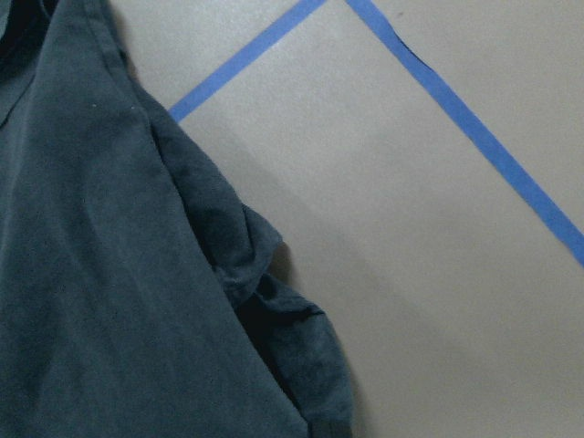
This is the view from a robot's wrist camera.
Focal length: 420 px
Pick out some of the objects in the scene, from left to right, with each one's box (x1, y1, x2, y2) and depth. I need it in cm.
- dark blue cloth: [0, 0, 352, 438]; 20.1 cm
- blue tape: [169, 0, 326, 121]; 23.1 cm
- blue tape: [346, 0, 584, 267]; 20.4 cm

